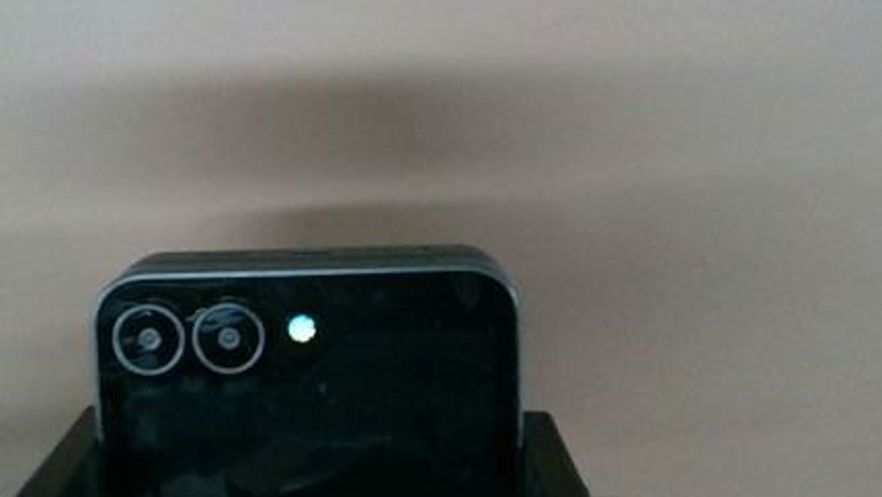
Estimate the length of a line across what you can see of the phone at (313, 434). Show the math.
Real span: about 7.1 cm
Opposite edges: (99, 434), (519, 434)
Span in pixels = 519 - 99 = 420 px
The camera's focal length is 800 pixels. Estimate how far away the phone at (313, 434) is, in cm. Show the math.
Depth = focal length * real span / span in pixels = 800 * 7.1 / 420 = 13.5 cm
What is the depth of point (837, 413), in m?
0.267
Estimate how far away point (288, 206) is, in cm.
23.0
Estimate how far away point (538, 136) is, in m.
0.235
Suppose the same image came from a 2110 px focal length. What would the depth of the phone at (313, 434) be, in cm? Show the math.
Depth = focal length * real span / span in pixels = 2110 * 7.1 / 420 = 35.7 cm
